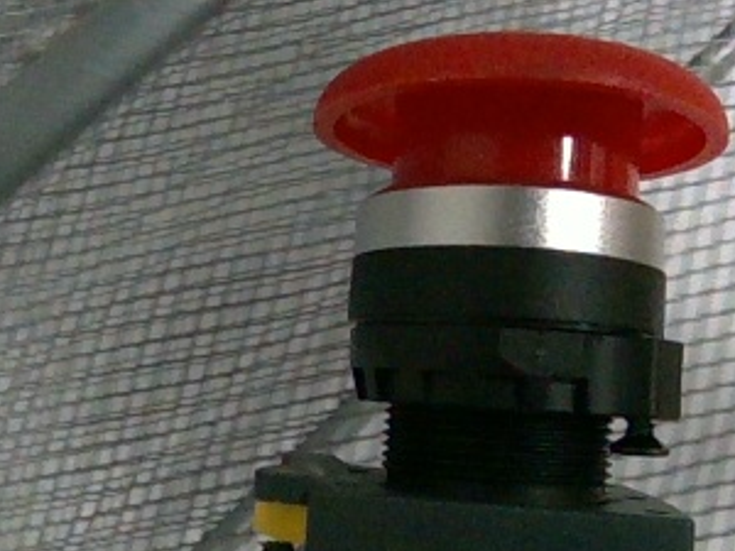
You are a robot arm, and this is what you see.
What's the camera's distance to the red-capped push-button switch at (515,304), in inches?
3.0 inches
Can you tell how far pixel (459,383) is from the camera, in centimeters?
7.6 centimeters
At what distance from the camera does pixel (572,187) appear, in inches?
3.1 inches
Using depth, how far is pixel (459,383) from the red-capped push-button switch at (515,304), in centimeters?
0.7 centimeters
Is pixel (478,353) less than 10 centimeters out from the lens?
yes
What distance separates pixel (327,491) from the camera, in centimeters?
7.6 centimeters
